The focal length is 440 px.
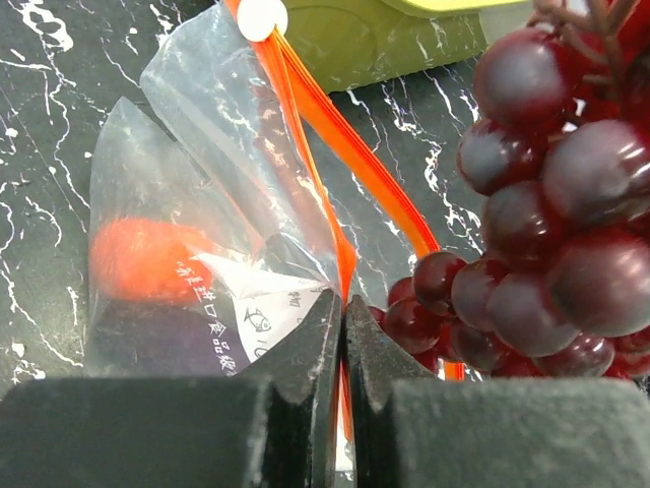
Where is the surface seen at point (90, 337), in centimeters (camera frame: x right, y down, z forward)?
(-16.1, 6.4, 31.0)

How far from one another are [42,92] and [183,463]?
393mm

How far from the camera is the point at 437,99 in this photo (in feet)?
1.822

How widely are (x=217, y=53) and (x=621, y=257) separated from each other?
0.471ft

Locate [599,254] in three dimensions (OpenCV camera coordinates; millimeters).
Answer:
(51, 2, 78)

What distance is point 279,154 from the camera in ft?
0.487

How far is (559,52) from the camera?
0.083 meters

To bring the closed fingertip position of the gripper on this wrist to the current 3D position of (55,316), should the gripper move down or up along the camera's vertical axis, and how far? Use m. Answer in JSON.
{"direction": "down", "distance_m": 0.029}

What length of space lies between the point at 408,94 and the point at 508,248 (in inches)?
18.84

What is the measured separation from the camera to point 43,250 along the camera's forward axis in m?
0.314

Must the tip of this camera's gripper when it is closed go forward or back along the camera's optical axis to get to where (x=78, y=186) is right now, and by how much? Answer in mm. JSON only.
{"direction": "forward", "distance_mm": 187}

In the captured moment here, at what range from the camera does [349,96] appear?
486 millimetres

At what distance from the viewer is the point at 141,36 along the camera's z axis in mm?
392

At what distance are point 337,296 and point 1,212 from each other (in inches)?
11.16

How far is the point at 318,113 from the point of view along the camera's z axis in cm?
15.3

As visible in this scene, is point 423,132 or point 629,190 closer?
point 629,190

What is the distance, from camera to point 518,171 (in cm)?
9.4

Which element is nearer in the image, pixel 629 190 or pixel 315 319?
pixel 629 190

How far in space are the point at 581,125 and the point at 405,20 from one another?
12.33 inches

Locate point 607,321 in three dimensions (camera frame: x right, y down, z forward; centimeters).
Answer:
(5.2, 1.4, 7.8)

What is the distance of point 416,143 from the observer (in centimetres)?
51.6

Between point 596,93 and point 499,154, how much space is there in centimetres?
2.2

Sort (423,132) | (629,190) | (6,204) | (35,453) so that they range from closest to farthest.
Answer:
(35,453) < (629,190) < (6,204) < (423,132)

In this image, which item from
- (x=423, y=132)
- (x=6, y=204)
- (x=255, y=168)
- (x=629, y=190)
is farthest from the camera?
(x=423, y=132)

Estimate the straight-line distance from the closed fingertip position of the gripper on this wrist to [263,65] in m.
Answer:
0.086

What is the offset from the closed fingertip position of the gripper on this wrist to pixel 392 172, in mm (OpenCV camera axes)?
(69, -99, 335)

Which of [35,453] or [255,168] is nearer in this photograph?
[35,453]
